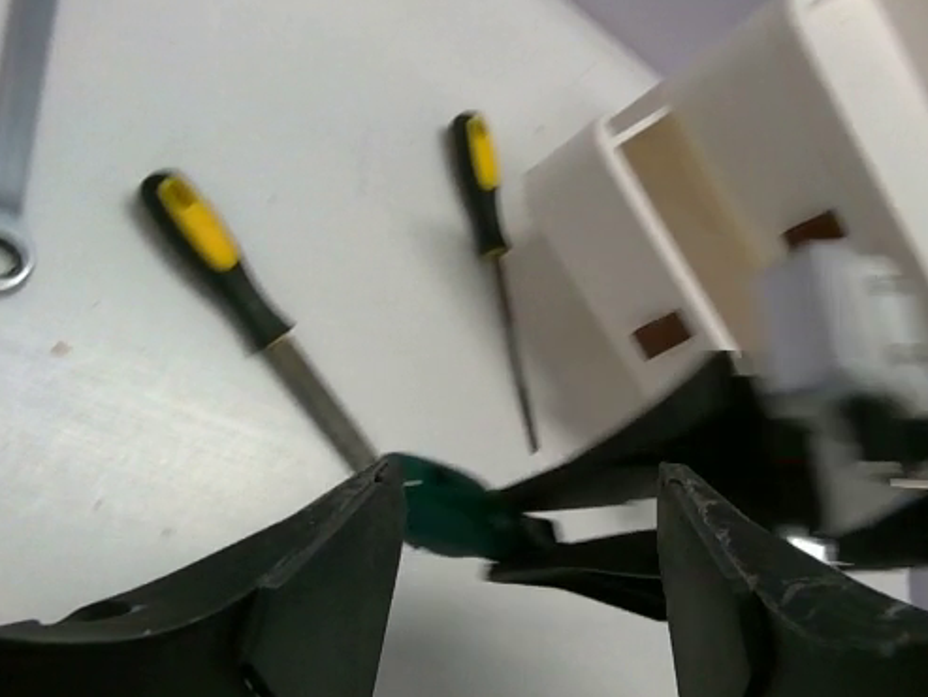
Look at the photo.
The sideways correction needed to align the end effector with the yellow-handled screwdriver seen at (181, 213) is 19.5 centimetres to the left.
Counting only the direction the gripper points, the yellow-handled screwdriver seen at (181, 213) is ahead of the jaw tips by 23.9 centimetres.
